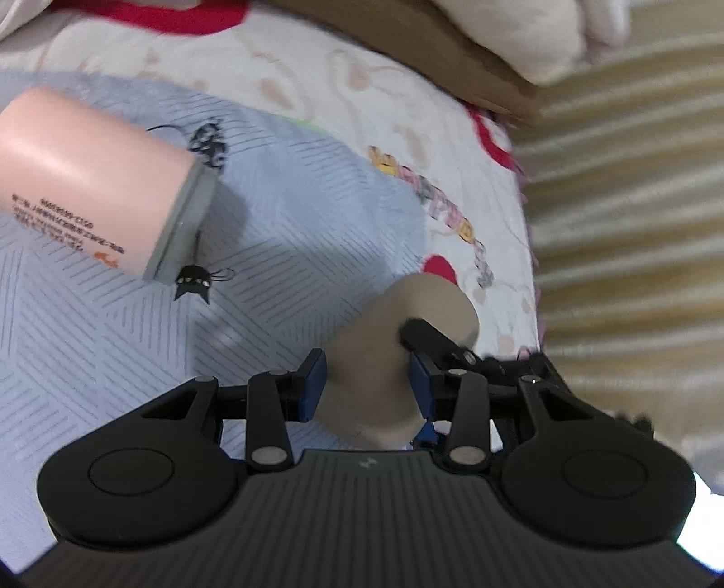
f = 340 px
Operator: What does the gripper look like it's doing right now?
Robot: It seems to be picking up or putting down the tan rounded object on the cloth.
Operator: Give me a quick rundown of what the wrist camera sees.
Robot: A black gripper reaches in from the bottom over a pale blue patterned cloth, with a tan rounded object by its fingers. A pink cylinder with small printed text lies at the left, and a small black item with thin strands is next to it. Patterned white fabric with red areas runs along the top, and beige folded material is on the right.
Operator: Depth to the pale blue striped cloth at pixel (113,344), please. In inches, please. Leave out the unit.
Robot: 5.0
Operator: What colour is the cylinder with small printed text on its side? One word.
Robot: Pink
